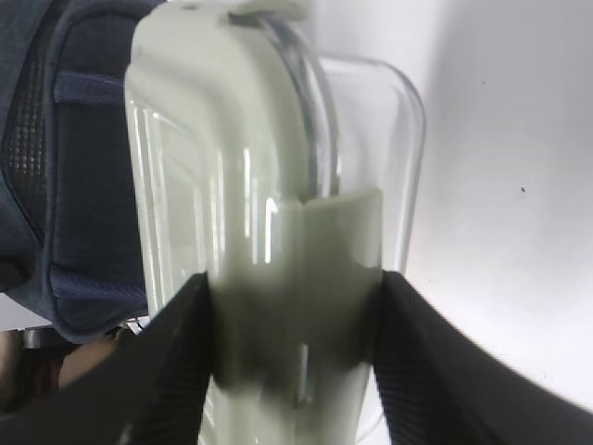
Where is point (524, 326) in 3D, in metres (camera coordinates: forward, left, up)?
(0.222, -0.109, -0.059)

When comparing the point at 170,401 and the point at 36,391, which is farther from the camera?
the point at 36,391

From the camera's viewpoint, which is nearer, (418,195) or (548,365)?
(548,365)

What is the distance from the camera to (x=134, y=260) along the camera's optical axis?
0.951 feet

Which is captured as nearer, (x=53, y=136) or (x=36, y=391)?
(x=53, y=136)

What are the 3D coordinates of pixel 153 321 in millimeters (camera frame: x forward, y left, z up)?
(91, 29, -23)

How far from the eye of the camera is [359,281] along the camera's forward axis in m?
0.095

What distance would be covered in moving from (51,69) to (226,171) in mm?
209

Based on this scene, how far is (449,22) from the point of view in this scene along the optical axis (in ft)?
0.836

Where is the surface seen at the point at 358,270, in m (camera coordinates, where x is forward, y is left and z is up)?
(0.094, -0.012, -0.013)

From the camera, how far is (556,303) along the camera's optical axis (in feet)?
0.693

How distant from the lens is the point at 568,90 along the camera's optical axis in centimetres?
20.6

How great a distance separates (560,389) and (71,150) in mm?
278

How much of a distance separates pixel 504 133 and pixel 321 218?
0.180 m

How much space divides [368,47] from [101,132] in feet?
0.578

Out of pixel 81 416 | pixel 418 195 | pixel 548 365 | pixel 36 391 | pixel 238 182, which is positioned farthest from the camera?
pixel 36 391

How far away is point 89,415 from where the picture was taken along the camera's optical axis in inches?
2.42

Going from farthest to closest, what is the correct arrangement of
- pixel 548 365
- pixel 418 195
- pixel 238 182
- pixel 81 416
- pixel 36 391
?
pixel 36 391 > pixel 418 195 > pixel 548 365 > pixel 238 182 > pixel 81 416

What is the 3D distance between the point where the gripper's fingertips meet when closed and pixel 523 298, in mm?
151

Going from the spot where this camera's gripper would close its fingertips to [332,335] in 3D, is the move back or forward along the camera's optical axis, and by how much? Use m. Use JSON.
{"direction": "back", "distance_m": 0.027}

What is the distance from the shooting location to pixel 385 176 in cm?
23.8

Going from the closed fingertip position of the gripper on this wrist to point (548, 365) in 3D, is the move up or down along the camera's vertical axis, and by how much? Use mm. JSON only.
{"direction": "down", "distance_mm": 49}

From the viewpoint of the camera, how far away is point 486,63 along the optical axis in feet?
0.779

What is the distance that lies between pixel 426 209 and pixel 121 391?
0.736 feet

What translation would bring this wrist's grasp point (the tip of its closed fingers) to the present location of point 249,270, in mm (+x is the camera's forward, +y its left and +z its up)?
(-29, 9, 12)

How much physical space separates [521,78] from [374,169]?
0.270 ft

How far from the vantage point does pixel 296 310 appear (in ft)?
0.293
